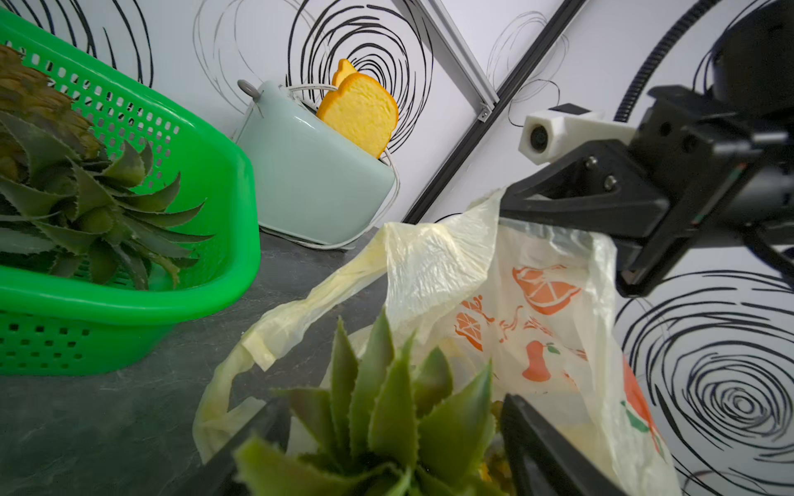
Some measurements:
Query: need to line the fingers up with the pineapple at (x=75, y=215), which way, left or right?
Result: left
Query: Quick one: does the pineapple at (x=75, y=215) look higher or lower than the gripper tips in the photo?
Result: higher
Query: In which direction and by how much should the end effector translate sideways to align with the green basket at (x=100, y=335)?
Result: 149mm to the left
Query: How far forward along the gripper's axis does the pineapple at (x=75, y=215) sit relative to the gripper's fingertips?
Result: approx. 89mm
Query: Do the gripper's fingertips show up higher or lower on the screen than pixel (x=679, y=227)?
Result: lower
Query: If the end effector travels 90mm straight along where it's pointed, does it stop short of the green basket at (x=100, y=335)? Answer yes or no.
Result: no
